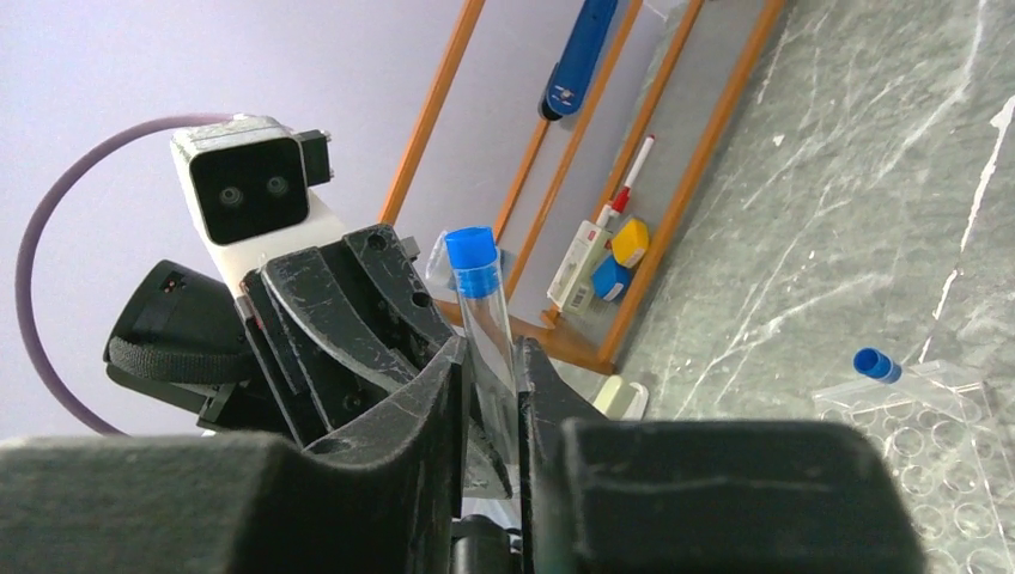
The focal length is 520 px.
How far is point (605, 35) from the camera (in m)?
0.533
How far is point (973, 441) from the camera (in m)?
0.268
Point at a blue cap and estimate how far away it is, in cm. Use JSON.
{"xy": [871, 364], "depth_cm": 24.1}
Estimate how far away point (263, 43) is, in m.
0.639
